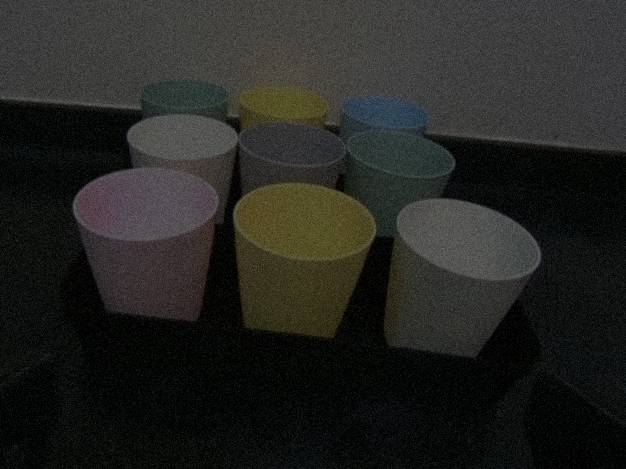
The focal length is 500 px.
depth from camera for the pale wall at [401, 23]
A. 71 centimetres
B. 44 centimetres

B

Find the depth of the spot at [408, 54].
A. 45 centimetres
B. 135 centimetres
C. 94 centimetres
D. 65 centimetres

A

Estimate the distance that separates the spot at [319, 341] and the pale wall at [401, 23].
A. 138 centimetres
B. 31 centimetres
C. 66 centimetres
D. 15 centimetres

B

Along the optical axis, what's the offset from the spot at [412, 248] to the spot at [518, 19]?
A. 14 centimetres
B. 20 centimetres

B

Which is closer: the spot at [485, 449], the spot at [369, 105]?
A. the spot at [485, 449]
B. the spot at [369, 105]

A

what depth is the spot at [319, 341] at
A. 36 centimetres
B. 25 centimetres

B

